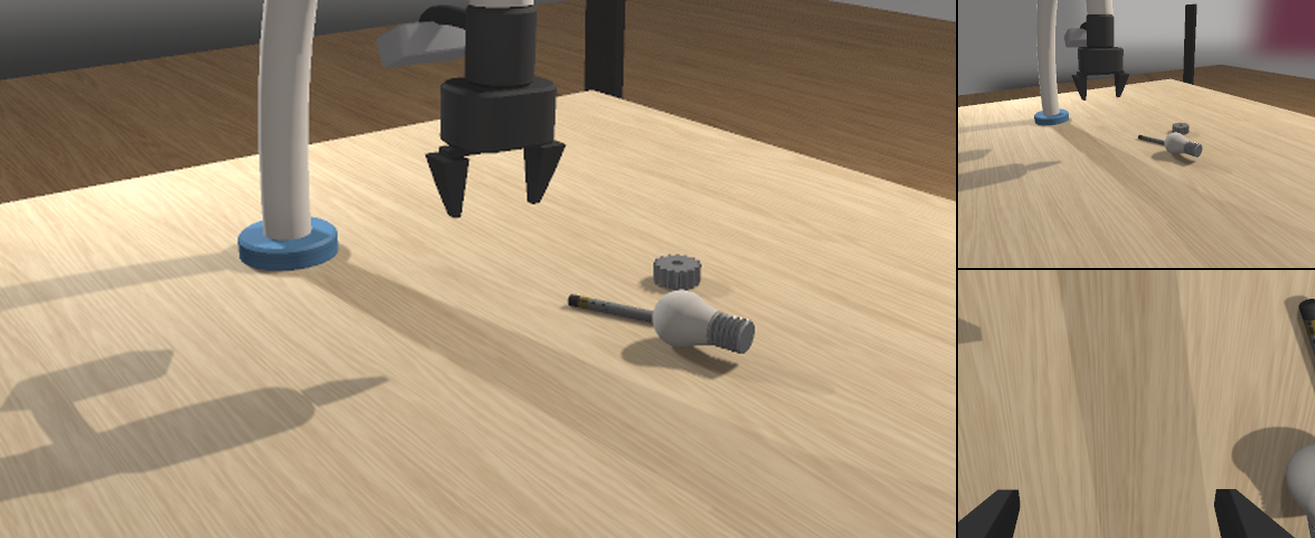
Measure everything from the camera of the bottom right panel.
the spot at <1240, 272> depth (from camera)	19.4 centimeters
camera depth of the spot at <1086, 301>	20.3 centimeters
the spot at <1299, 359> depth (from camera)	21.9 centimeters
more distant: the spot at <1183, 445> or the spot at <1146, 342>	the spot at <1183, 445>
